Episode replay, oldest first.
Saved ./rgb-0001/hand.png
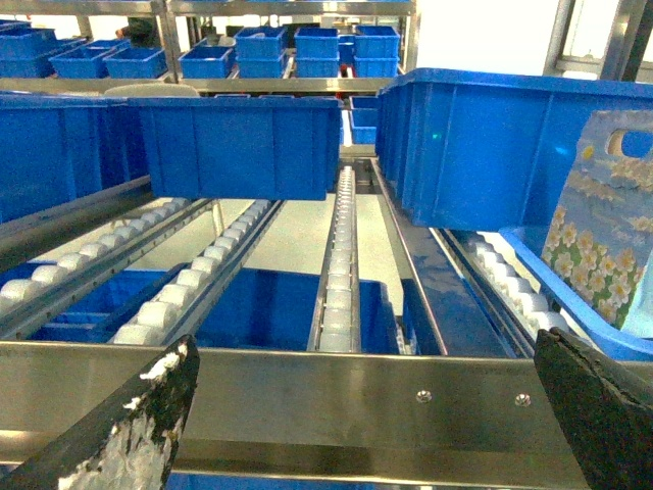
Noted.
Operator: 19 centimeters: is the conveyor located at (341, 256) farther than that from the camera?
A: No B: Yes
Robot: B: Yes
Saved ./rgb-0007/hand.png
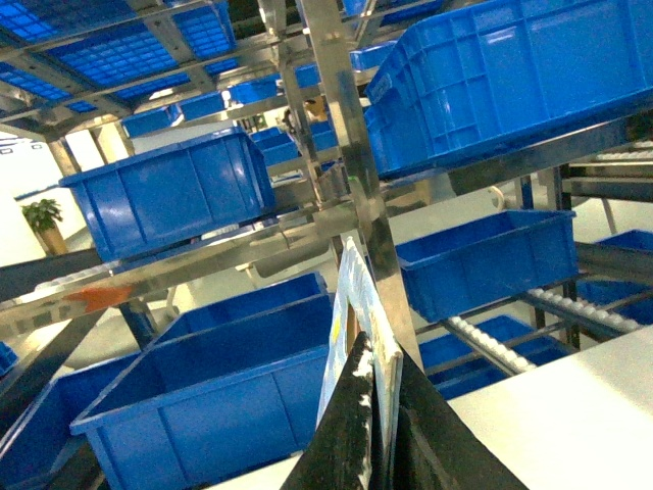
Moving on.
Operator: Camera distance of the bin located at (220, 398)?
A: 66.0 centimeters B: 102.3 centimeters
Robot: A: 66.0 centimeters
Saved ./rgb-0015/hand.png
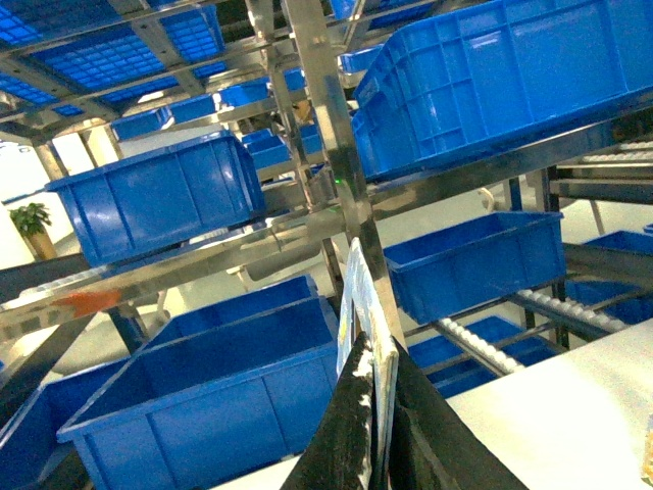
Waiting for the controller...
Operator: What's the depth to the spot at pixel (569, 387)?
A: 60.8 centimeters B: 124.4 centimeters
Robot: A: 60.8 centimeters
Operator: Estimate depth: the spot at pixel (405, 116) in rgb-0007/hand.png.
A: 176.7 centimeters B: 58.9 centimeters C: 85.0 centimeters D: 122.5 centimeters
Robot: B: 58.9 centimeters
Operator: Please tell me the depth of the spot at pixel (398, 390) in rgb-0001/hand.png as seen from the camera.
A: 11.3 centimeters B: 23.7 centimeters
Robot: B: 23.7 centimeters
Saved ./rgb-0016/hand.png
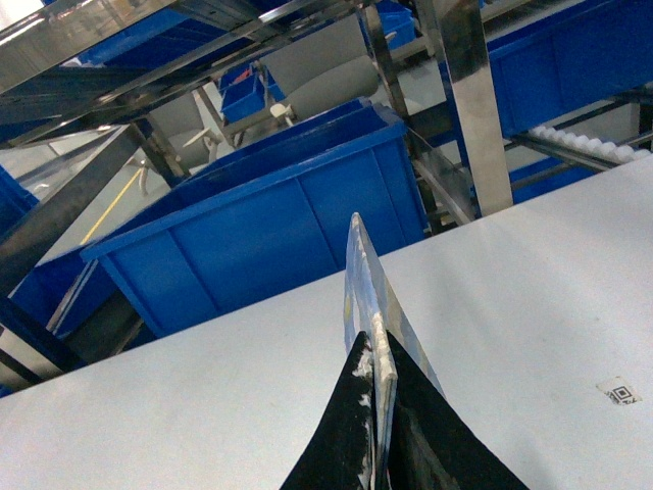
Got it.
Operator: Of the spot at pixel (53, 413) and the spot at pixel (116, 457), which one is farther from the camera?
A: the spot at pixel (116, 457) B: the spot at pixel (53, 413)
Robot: B: the spot at pixel (53, 413)
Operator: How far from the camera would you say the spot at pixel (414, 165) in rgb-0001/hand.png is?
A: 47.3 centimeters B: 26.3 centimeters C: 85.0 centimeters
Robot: A: 47.3 centimeters
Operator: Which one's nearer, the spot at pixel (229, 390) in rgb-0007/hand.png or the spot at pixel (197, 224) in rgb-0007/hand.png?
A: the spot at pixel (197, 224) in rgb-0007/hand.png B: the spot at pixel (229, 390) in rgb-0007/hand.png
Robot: B: the spot at pixel (229, 390) in rgb-0007/hand.png
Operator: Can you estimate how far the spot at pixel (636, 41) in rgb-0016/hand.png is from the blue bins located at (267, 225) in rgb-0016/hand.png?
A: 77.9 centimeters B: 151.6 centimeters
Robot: A: 77.9 centimeters
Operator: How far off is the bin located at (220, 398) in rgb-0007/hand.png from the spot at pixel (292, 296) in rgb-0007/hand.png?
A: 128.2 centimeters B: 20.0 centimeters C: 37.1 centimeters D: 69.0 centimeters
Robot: D: 69.0 centimeters
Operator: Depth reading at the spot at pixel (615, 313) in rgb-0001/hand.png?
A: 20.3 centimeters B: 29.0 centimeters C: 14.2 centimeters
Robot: B: 29.0 centimeters
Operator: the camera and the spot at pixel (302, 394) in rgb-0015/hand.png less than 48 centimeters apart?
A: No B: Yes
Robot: A: No
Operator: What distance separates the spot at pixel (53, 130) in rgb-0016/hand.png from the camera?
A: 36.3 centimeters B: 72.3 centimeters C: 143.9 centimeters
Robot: B: 72.3 centimeters
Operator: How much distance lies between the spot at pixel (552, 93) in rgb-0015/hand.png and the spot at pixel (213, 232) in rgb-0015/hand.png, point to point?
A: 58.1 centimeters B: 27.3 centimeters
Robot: A: 58.1 centimeters
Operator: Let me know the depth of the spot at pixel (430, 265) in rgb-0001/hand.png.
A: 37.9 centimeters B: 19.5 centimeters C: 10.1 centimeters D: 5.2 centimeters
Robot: A: 37.9 centimeters
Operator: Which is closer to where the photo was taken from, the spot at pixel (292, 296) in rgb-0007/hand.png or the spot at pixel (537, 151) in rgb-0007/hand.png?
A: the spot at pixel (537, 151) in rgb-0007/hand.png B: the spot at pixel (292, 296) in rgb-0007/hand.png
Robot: A: the spot at pixel (537, 151) in rgb-0007/hand.png
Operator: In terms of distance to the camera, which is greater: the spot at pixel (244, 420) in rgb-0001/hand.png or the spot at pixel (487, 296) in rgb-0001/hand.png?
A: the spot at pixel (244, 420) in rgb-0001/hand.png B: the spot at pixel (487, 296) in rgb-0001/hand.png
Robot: B: the spot at pixel (487, 296) in rgb-0001/hand.png
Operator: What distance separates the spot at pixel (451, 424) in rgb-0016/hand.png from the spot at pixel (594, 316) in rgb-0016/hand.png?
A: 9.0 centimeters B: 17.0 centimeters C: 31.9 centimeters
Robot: C: 31.9 centimeters
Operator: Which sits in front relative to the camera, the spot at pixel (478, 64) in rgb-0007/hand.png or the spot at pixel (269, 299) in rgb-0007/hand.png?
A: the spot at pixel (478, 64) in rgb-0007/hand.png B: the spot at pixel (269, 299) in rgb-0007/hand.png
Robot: A: the spot at pixel (478, 64) in rgb-0007/hand.png
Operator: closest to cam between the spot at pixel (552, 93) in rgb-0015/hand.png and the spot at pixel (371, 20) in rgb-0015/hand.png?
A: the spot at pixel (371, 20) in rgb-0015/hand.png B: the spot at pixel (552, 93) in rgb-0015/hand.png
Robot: B: the spot at pixel (552, 93) in rgb-0015/hand.png
